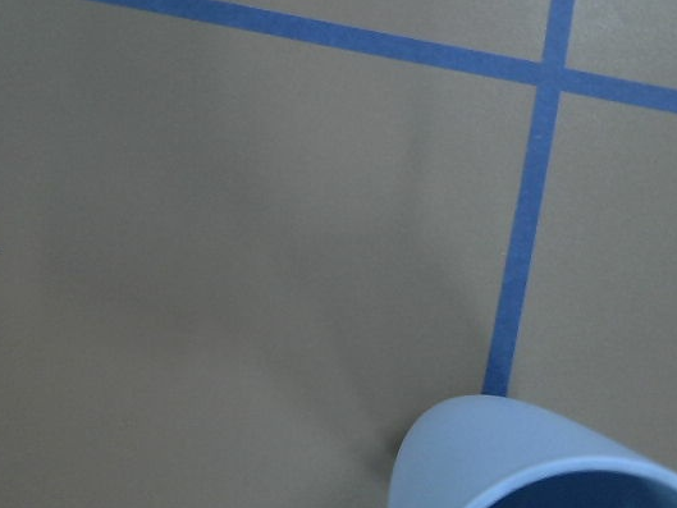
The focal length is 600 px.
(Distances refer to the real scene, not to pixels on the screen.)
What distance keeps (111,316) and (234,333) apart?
0.05m

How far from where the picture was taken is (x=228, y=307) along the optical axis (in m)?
0.24

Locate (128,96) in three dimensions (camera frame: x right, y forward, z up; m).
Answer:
(-0.086, 0.246, 0.065)

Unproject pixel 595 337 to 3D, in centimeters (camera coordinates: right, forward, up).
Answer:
(10.4, 23.9, -3.4)

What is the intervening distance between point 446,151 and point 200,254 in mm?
109

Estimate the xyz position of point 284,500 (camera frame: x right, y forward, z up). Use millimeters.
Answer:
(-21, 238, -98)

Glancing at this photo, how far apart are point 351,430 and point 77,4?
20.8cm

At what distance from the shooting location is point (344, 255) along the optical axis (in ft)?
0.79

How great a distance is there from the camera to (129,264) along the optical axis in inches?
9.56

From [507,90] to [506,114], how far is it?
10 millimetres

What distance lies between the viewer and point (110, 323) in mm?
242

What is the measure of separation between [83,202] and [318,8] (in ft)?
0.41

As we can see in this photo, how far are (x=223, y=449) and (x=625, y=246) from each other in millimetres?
182

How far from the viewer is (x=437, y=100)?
0.802 feet

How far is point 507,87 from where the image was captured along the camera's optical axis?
0.802 ft

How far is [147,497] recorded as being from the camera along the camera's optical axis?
0.24 meters

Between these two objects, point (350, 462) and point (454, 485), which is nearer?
point (454, 485)

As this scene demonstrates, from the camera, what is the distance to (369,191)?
0.24 m

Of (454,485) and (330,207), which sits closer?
(454,485)

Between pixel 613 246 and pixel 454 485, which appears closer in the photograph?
pixel 454 485

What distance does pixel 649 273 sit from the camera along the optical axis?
0.24 meters
